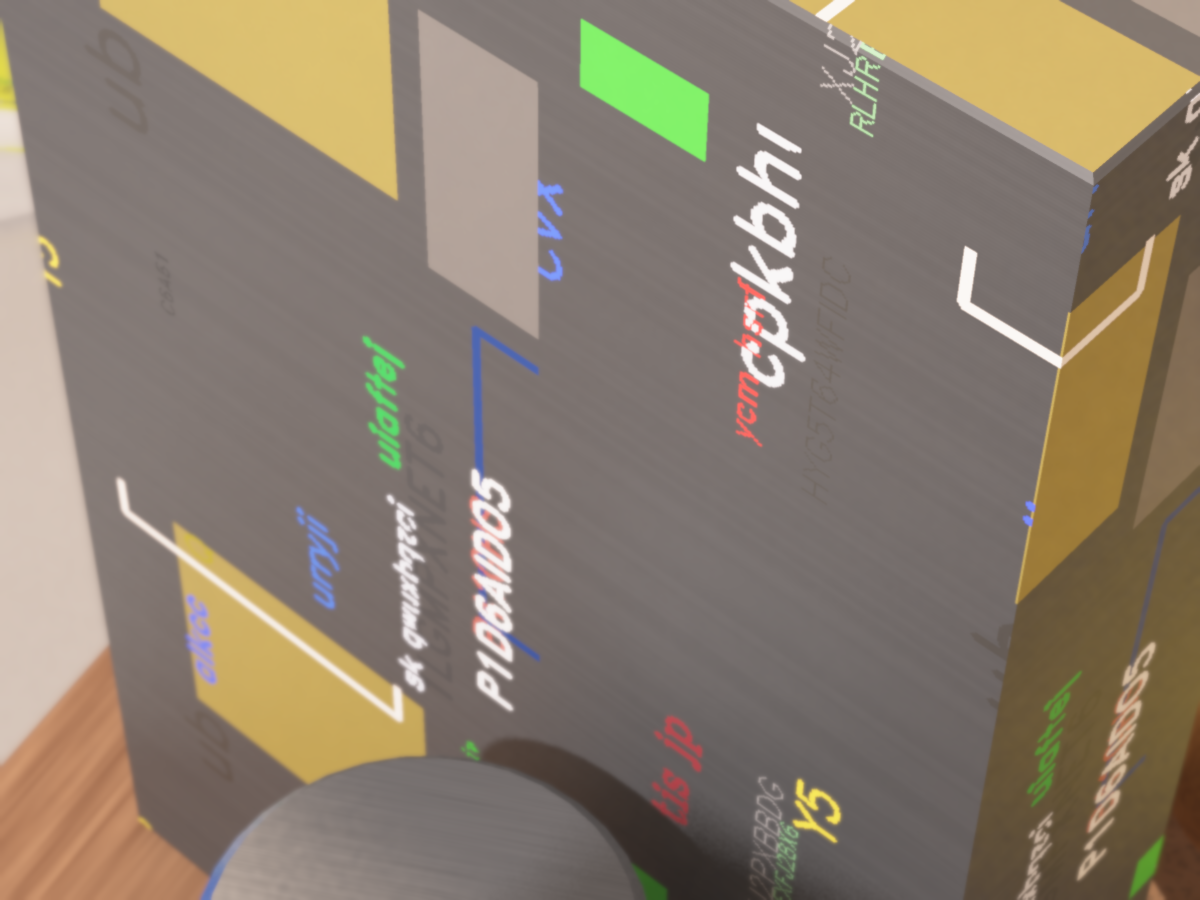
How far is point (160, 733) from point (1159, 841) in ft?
0.65

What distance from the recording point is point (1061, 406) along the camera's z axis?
335 mm

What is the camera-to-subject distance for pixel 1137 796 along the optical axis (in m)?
0.45

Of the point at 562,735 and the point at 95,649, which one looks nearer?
the point at 562,735

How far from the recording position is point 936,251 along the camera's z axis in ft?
1.09

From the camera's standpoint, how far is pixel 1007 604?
0.36 meters

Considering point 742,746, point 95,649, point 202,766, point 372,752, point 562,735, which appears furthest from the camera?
point 95,649

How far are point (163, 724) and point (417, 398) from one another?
16.0 centimetres

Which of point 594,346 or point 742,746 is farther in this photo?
point 742,746

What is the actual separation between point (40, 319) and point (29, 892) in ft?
3.69

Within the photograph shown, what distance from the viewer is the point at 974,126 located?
316 millimetres

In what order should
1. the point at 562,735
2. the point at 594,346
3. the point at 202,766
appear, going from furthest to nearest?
the point at 202,766 > the point at 562,735 > the point at 594,346

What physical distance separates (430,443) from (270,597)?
0.08 meters

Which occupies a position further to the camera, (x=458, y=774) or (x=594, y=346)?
(x=458, y=774)

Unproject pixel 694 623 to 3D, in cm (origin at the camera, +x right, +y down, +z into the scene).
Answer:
(1.3, 2.4, 41.3)

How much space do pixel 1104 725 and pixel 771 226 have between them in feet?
0.34

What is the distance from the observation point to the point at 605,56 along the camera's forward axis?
0.35 metres

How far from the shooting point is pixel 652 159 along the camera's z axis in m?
0.36

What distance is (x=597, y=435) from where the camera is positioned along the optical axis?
0.40 m

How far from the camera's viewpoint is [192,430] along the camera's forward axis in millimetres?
488

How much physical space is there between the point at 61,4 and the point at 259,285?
49mm

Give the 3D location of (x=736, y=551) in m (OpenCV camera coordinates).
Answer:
(0.018, 0.013, 0.395)

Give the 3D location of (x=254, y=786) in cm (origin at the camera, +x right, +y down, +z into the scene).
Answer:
(-6.3, 6.2, 55.5)
